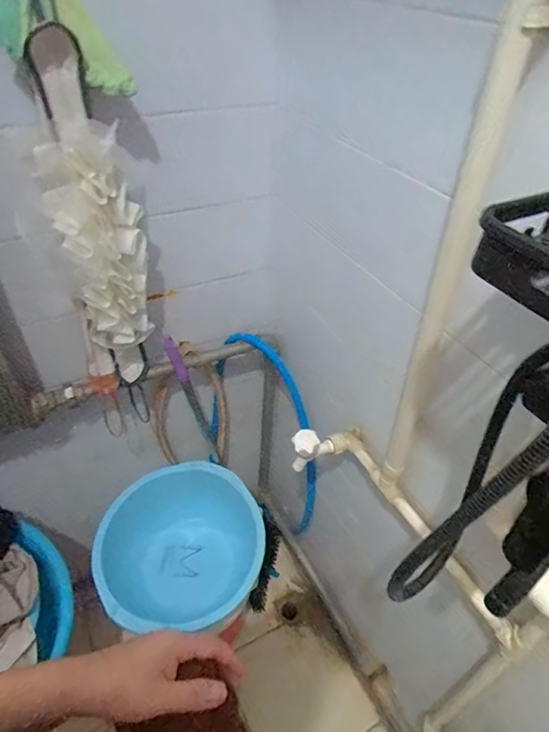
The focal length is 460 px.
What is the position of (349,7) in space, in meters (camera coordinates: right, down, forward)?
(0.137, -0.651, 0.843)

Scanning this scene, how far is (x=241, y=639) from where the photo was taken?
4.057ft

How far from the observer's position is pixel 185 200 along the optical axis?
822mm

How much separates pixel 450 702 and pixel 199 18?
1.18 metres

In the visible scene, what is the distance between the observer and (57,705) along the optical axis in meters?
0.35

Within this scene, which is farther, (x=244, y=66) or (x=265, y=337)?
(x=265, y=337)

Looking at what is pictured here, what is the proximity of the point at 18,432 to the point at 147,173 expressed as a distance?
526 millimetres

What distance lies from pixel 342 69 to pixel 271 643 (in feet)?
4.49

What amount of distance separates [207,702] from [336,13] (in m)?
1.04

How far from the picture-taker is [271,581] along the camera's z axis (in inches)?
52.99

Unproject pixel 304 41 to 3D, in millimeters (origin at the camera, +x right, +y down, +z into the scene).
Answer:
(53, -579, 829)

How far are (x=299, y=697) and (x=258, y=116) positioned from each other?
52.57 inches

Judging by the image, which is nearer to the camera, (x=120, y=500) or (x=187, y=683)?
(x=187, y=683)

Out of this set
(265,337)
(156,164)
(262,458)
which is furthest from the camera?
(262,458)

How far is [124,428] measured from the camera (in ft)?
3.26

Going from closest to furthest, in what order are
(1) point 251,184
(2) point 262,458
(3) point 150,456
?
1. (1) point 251,184
2. (3) point 150,456
3. (2) point 262,458

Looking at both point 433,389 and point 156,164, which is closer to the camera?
point 433,389

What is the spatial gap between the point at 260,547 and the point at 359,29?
1.04 meters

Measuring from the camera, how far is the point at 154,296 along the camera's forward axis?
866mm

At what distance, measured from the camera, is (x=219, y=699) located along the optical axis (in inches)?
15.06

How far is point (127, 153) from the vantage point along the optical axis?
0.65m

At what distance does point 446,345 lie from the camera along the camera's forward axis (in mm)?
564

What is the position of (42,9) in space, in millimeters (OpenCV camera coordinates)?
(-277, -425, 553)
